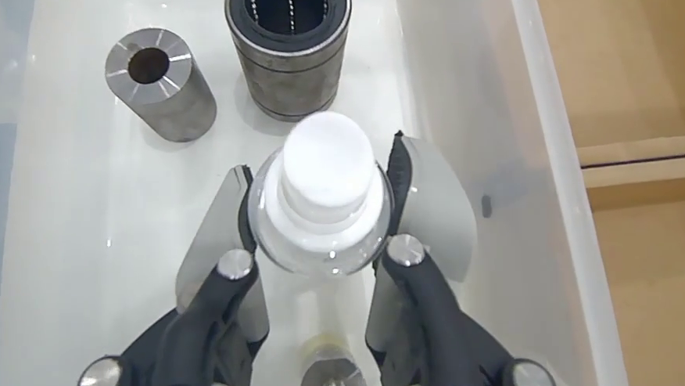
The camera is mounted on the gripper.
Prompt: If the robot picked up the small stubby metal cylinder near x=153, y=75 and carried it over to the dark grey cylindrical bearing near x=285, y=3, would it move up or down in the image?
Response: up

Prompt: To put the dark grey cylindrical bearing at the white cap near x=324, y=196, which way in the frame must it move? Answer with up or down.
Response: down

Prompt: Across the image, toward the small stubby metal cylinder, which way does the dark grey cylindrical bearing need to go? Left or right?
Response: left

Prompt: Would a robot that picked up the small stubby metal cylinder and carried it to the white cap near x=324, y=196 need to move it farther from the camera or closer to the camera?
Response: closer

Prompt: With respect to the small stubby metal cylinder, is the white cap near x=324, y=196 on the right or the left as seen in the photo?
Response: right

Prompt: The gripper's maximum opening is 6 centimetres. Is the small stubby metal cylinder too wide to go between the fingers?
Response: no

